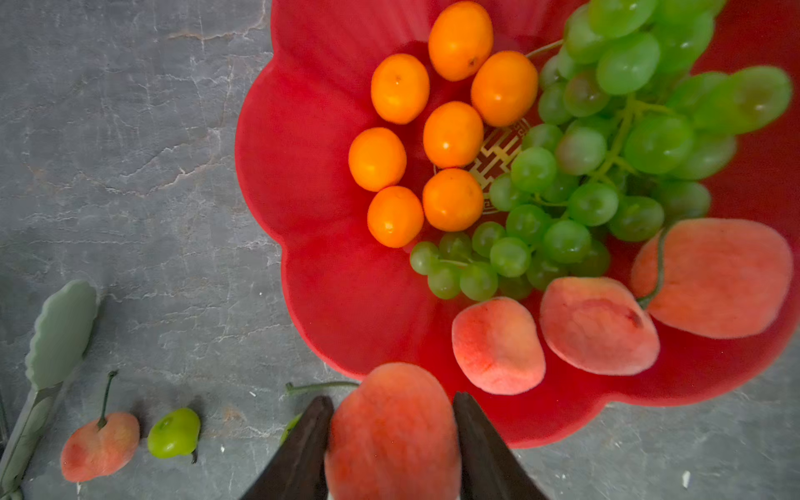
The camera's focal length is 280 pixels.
From the camera's view, to sweep the pink-red peach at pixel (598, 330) away from the gripper, do you sweep to the left?
no
Turning the camera which way, right or left, would fail to move the pink-red peach toward the centre of the frame?
left
